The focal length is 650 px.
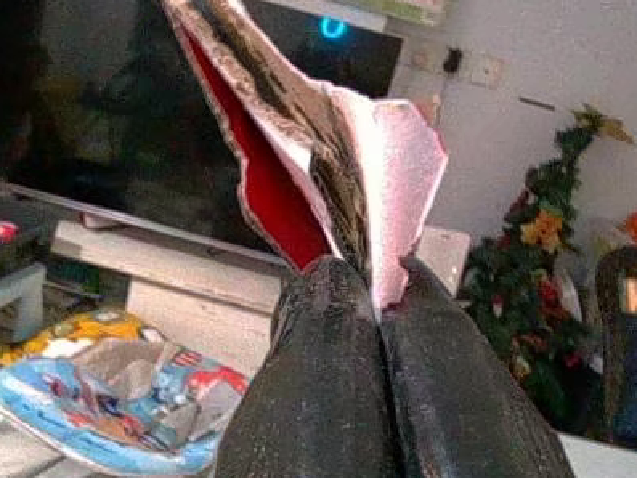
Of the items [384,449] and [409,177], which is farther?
[409,177]

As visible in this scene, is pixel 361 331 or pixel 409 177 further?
pixel 409 177

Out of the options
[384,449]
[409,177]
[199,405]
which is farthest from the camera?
[199,405]

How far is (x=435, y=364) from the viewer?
0.068 meters

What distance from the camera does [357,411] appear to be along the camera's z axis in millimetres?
61

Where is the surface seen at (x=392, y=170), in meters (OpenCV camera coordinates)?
(0.011, -0.010, 0.096)

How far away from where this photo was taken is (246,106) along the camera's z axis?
0.112m

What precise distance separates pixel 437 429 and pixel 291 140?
0.186ft

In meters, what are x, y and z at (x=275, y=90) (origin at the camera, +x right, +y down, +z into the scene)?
(-0.007, -0.025, 0.110)

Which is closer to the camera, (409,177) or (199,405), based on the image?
(409,177)

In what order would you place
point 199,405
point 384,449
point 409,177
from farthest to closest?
point 199,405 → point 409,177 → point 384,449

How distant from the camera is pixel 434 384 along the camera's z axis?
0.066m

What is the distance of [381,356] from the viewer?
72 mm

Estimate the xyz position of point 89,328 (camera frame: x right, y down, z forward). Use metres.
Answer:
(-0.517, 0.200, 1.450)

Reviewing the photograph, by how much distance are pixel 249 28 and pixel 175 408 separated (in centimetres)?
122.7

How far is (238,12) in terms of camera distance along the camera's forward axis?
0.402 feet

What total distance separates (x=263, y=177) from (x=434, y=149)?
3.0 cm

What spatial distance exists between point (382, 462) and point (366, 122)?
0.188ft

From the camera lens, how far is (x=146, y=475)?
86.5 centimetres

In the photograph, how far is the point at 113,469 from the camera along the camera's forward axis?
2.812 feet

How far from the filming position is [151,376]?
131.3cm
